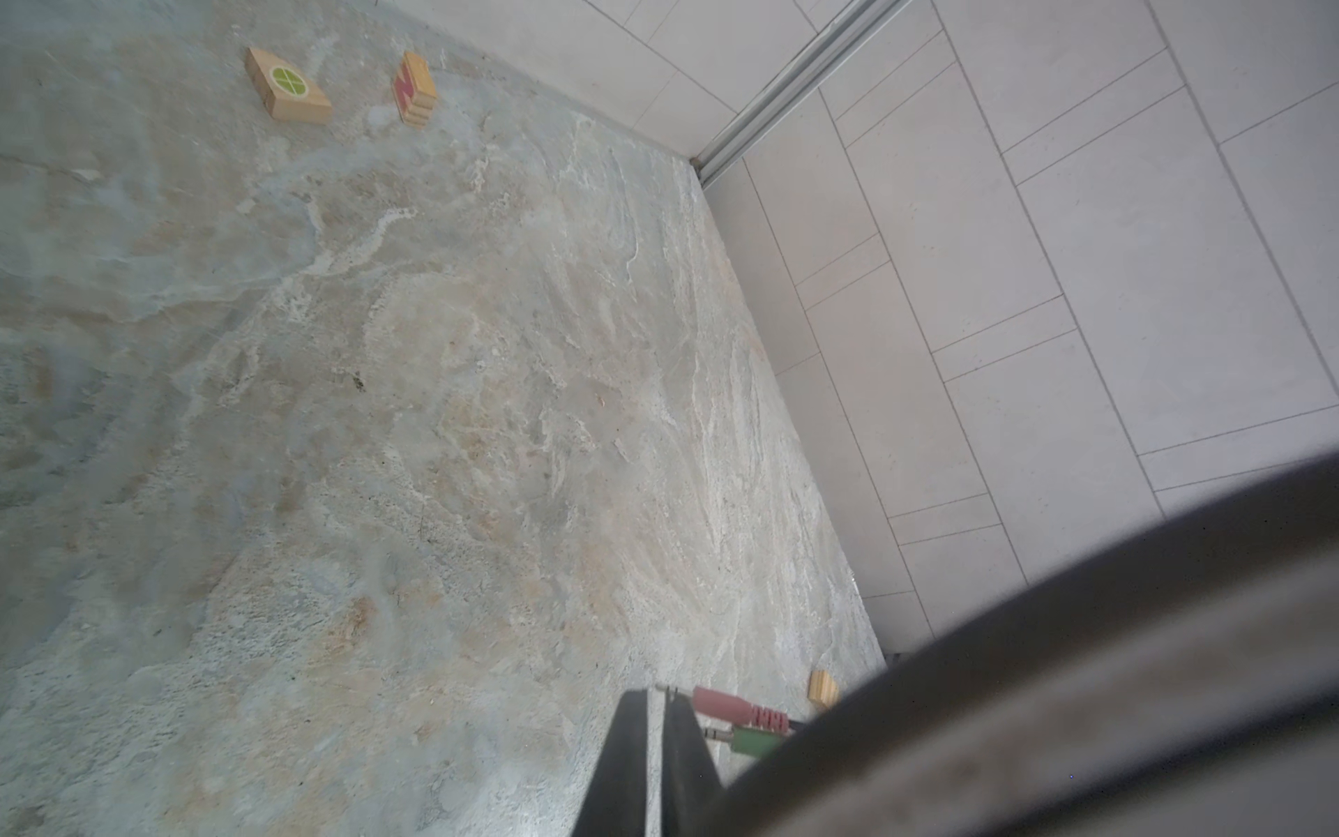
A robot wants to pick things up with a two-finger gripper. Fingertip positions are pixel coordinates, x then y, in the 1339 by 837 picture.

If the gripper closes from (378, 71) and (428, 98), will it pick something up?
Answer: Yes

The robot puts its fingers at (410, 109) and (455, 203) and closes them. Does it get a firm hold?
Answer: No

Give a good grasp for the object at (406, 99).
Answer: [[381, 51], [419, 144]]

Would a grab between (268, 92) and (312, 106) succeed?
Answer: No

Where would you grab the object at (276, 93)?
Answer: [[284, 50], [297, 157]]

